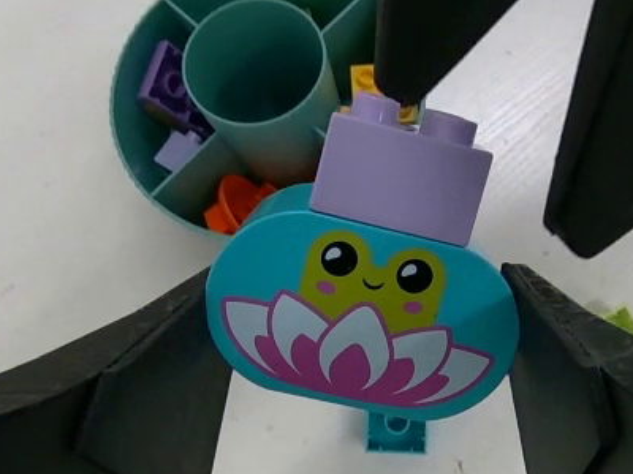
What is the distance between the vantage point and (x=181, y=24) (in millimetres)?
320

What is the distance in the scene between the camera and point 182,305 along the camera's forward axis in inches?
4.62

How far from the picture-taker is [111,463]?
8.8cm

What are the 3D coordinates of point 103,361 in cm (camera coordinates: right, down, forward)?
(-3.0, 1.8, 9.3)

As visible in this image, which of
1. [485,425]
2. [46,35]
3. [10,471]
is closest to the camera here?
[10,471]

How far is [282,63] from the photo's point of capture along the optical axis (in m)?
0.315

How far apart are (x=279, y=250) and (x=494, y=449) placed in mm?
257

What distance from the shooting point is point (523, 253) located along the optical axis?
0.347 meters

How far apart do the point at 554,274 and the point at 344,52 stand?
0.170 meters

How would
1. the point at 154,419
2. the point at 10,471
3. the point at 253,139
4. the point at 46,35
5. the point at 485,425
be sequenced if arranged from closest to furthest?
the point at 10,471 < the point at 154,419 < the point at 253,139 < the point at 485,425 < the point at 46,35

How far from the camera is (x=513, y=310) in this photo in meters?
0.120

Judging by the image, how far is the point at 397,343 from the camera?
0.401 ft

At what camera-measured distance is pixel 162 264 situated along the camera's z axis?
0.379 meters

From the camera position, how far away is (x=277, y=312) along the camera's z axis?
0.400 ft

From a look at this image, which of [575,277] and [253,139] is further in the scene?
[575,277]

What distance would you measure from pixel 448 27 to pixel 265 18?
0.154 meters

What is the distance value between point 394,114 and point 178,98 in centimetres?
23.3

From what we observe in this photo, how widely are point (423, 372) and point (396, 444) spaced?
0.685 ft

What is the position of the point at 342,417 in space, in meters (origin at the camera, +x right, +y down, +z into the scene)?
(0.015, 0.099, 0.343)

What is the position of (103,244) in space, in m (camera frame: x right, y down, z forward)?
(-0.126, 0.004, 0.387)

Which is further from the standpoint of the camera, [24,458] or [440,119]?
[440,119]

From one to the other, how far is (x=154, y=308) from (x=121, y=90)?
0.713 ft

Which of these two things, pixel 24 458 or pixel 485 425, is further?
pixel 485 425
